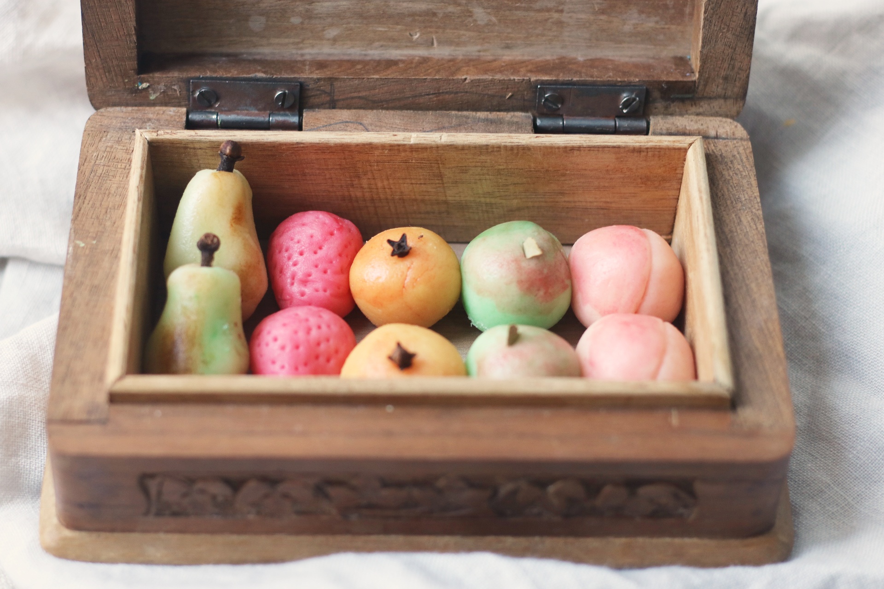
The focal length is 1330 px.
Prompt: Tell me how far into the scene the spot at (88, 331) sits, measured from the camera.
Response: 34.1 cm

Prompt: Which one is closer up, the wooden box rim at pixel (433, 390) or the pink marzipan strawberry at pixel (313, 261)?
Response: the wooden box rim

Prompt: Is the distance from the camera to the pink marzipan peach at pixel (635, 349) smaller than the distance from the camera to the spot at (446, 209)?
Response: yes

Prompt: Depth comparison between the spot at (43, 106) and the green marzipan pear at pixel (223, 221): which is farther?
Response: the spot at (43, 106)

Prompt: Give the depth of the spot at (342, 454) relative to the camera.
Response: 32.3 cm

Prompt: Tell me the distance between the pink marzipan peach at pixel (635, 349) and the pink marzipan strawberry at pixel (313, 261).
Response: 9.7 cm

